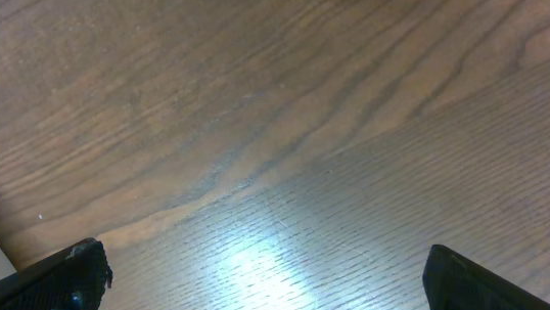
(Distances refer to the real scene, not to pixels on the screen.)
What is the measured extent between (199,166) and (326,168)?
0.308ft

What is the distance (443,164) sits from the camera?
241mm

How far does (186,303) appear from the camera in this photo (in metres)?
0.270

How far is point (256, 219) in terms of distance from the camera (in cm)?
25.4

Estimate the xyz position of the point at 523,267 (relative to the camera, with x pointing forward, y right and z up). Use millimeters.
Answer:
(254, 184, -83)

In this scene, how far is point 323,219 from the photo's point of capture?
0.827ft

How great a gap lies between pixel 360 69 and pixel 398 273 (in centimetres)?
15.7

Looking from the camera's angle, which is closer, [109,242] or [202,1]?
[202,1]

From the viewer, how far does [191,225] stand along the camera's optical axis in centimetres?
25.6

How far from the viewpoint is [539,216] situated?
246 mm

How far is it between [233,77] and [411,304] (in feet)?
0.722

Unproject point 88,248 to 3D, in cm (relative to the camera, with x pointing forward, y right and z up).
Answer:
(8.9, -5.2, -2.6)

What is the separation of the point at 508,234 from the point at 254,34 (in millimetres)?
234

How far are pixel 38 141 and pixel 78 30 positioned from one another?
91 millimetres

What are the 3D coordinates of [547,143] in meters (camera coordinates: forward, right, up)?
(0.236, 0.188, 0.008)

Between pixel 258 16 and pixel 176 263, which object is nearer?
pixel 258 16

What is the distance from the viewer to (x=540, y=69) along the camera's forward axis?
0.741 ft

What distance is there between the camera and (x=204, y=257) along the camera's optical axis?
26.1 centimetres

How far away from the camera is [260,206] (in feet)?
0.825

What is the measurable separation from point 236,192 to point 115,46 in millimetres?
138

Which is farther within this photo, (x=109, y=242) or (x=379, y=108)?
(x=109, y=242)
